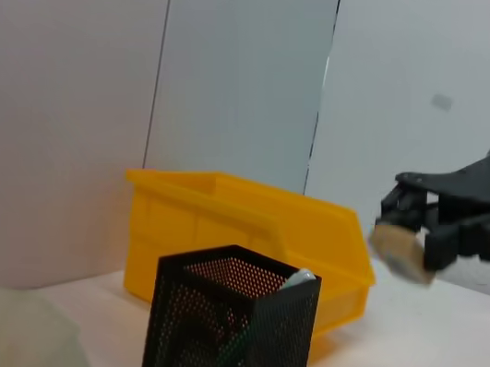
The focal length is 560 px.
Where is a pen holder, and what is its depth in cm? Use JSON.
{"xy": [223, 317], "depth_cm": 30.2}
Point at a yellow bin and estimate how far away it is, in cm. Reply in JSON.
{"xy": [185, 211], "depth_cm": 50.7}
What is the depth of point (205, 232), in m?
0.493
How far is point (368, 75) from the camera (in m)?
0.930
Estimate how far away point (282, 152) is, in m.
0.891
